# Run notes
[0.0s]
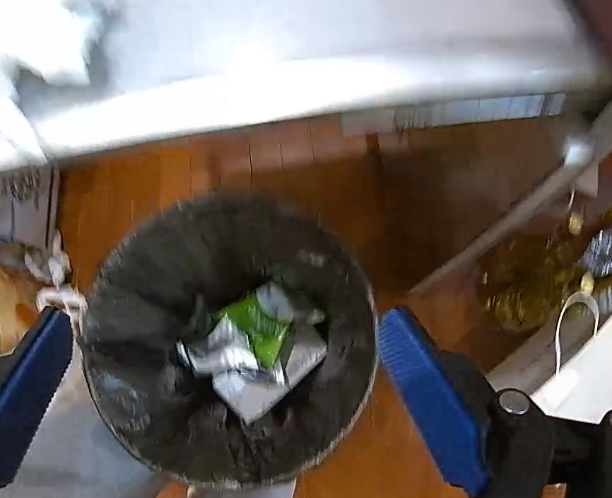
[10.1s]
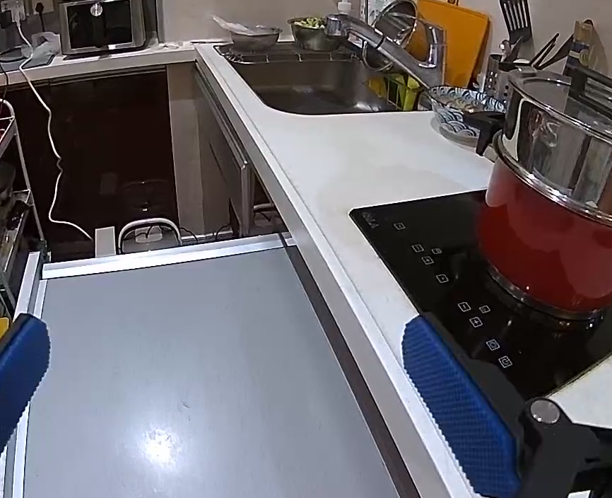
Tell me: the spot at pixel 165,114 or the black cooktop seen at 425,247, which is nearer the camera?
The black cooktop seen at 425,247.
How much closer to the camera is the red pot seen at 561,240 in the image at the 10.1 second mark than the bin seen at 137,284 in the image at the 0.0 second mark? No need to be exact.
8 centimetres.
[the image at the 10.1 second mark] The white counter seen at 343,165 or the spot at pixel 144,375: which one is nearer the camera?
The spot at pixel 144,375.
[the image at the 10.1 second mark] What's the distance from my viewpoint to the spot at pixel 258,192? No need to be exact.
77 centimetres.
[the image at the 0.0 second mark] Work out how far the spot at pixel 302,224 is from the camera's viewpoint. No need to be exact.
39 centimetres.
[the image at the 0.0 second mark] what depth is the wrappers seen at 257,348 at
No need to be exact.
48 centimetres.
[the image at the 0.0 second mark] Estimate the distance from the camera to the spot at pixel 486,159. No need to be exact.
32 centimetres.
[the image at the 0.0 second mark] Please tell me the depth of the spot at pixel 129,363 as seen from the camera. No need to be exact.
40 centimetres.
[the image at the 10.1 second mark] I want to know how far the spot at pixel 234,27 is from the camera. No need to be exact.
111 centimetres.
